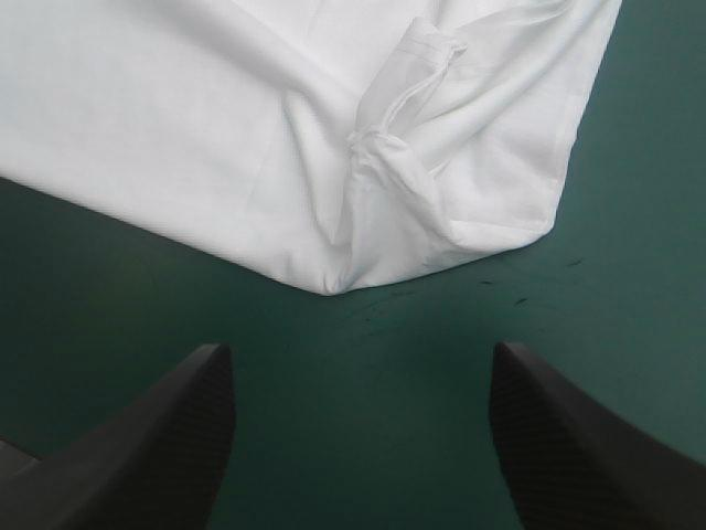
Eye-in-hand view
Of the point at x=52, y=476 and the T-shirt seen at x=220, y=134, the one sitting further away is the T-shirt seen at x=220, y=134.
